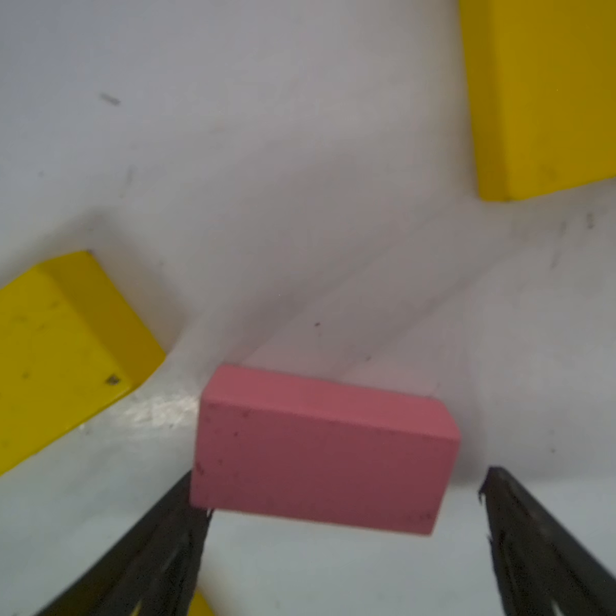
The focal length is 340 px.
Taking its longest dimension, the pink block at (313, 450) measures about 5.7 centimeters.
distance from the yellow block at (53, 349) to the pink block at (313, 450) is roughly 5.7 centimeters
The camera's distance to the pink block at (313, 450) comes out to 7.5 centimeters.
